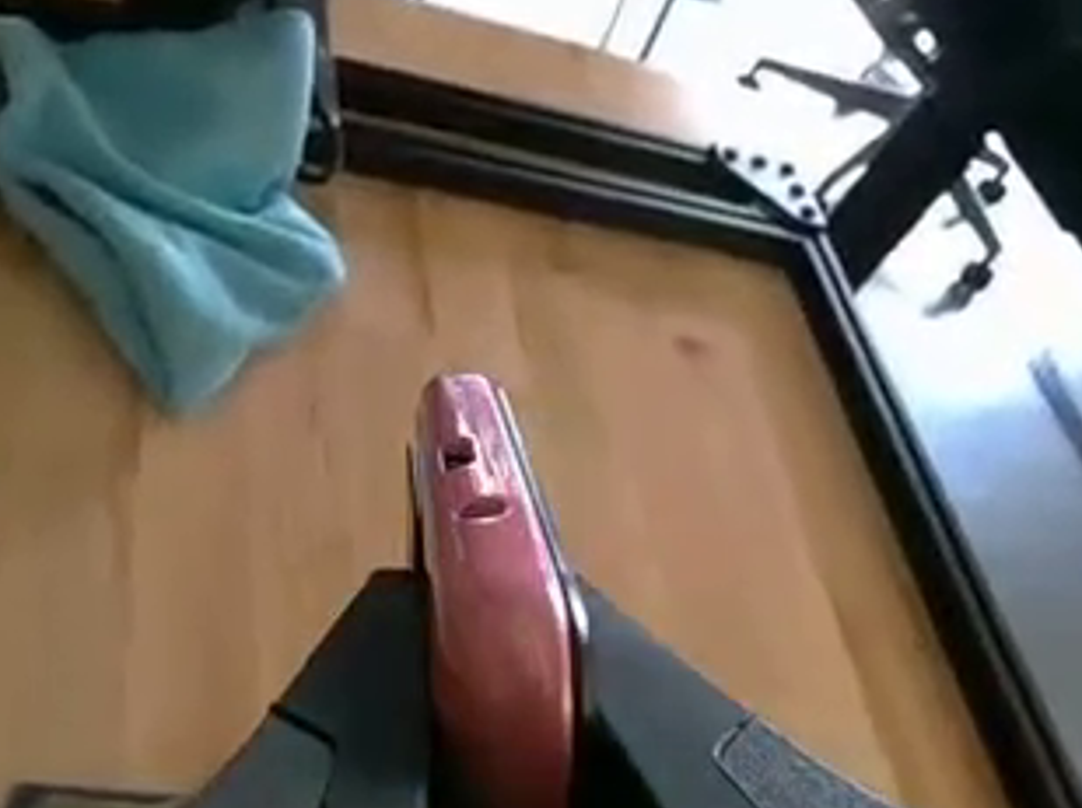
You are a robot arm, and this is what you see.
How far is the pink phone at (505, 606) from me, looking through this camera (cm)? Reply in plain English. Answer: The range from the camera to the pink phone at (505, 606) is 8.1 centimeters.
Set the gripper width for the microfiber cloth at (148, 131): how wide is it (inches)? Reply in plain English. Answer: The microfiber cloth at (148, 131) measures 4.7 inches across.
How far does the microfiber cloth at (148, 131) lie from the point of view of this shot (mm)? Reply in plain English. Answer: The distance from the camera to the microfiber cloth at (148, 131) is 485 millimeters.
